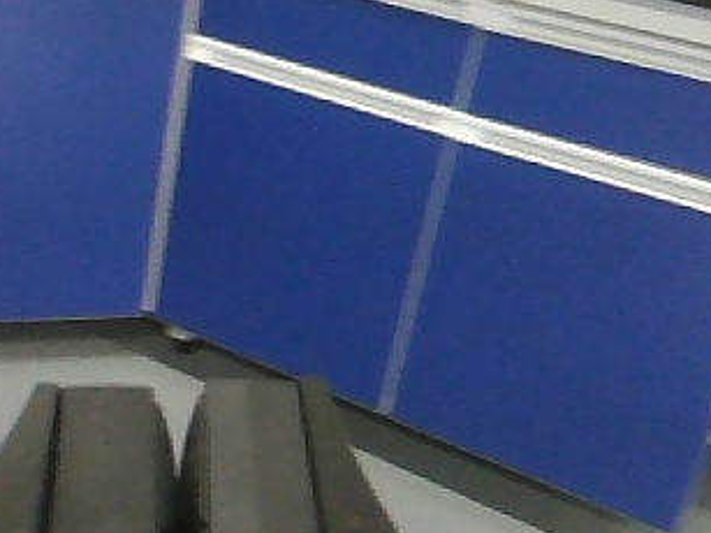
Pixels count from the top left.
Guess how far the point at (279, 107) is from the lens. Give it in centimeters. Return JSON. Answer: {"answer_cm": 153.4}
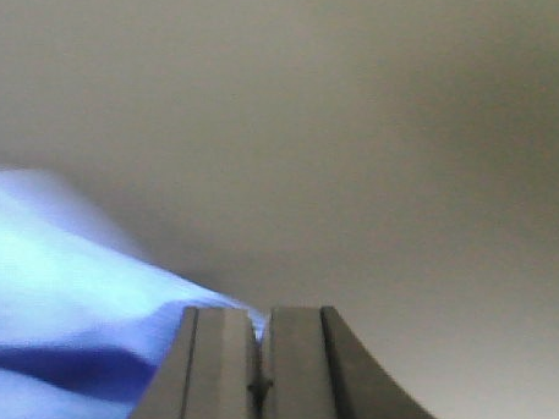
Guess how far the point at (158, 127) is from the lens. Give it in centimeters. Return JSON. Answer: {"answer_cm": 18.8}
